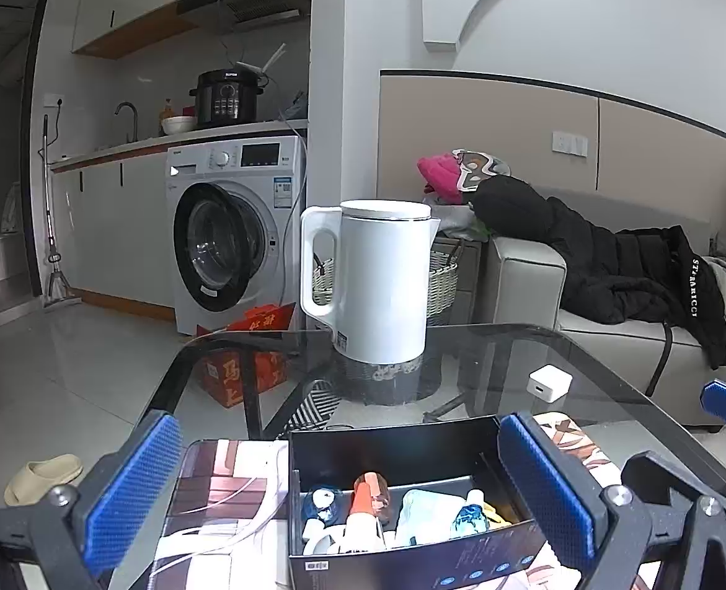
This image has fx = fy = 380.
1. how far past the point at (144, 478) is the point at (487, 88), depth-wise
1.41 meters
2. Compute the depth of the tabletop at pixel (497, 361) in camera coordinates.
0.57 meters
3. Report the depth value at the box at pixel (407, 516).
0.25 meters
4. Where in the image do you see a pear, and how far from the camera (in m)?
I can't answer that: there isn't a pear in the photo.
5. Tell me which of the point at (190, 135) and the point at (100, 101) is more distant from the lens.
the point at (100, 101)
